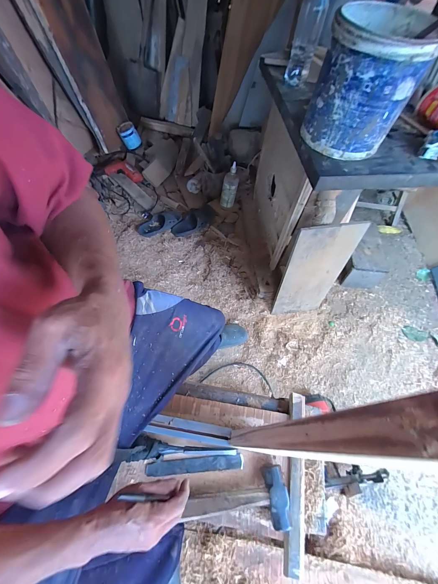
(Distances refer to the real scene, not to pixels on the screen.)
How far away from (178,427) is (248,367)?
0.700 m

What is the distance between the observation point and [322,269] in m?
1.048

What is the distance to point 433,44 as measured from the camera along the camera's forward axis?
0.365 meters

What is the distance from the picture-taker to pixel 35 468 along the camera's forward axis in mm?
119

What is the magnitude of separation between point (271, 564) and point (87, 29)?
2948mm

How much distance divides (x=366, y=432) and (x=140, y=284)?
0.481 m

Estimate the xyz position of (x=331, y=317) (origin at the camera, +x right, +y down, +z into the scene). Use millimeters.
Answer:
(594, 136, 1312)

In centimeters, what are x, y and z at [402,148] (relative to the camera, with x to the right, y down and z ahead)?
(41.2, -32.1, 56.8)

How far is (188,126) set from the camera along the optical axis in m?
2.136

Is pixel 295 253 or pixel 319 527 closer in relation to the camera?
pixel 319 527

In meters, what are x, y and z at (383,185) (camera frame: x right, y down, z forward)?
(0.344, -0.221, 0.527)

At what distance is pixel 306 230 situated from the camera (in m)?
0.855

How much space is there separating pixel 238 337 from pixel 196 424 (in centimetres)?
68.1

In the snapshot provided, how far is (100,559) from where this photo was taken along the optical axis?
0.478 metres

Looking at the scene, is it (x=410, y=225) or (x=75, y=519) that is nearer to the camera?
(x=75, y=519)

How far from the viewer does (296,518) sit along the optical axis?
50.3cm

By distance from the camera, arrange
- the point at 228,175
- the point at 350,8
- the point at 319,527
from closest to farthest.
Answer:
the point at 350,8 → the point at 319,527 → the point at 228,175

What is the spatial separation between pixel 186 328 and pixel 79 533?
0.377 meters

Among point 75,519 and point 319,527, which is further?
point 319,527

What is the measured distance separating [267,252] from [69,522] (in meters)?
1.287

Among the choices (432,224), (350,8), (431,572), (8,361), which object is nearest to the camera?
(8,361)

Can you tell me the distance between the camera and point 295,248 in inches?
36.56

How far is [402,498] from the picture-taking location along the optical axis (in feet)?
3.187
